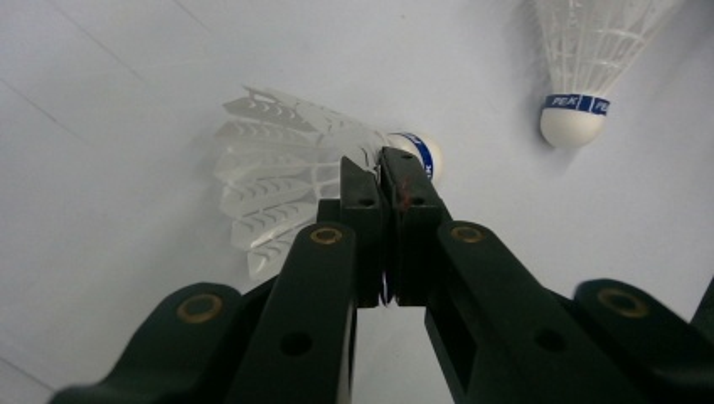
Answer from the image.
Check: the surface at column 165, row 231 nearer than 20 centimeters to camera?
yes
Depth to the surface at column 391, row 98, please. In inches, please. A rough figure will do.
~6 inches
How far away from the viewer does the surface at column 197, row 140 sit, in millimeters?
~136 millimeters
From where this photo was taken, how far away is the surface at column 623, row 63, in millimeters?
~149 millimeters
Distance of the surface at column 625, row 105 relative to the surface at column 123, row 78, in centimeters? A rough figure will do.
~24 centimeters
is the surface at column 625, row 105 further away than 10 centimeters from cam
yes
